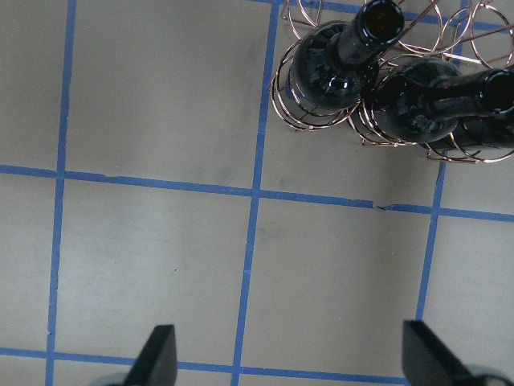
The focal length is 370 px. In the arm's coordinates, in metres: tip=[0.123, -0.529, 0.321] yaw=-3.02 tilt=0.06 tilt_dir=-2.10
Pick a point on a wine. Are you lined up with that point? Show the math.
Wine: at (334, 67)
Going straight down, the gripper lands at: (259, 227)
Gap right in the picture ~ 0.051 m
Gap up in the picture ~ 0.147 m
Picture right, in the arm's axes = (cos(yaw), sin(yaw)) = (cos(-3.02), sin(-3.02)) = (-0.993, -0.121)
Picture up, in the arm's axes = (-sin(yaw), cos(yaw)) = (0.121, -0.993)
Move = gap right * picture right + gap up * picture up = 0.051 * (-0.993, -0.121) + 0.147 * (0.121, -0.993) = (-0.033, -0.152) m
Goal = tip + move = (0.123, -0.529) + (-0.033, -0.152) = (0.090, -0.681) m
Distance to move = sqrt((-0.033)**2 + (-0.152)**2) = 0.156 m
Lined up (within 0.02 m)? 0.156 >= 0.02, so no
